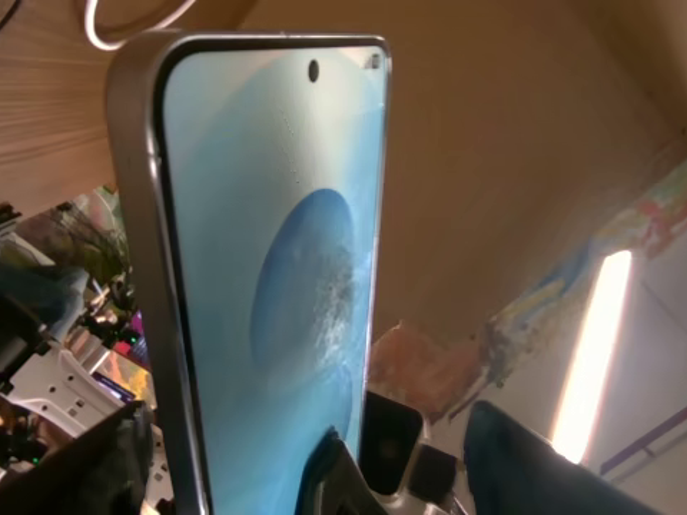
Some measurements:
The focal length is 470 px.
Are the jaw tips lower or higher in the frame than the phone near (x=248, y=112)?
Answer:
lower
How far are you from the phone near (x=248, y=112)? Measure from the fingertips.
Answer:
2.4in
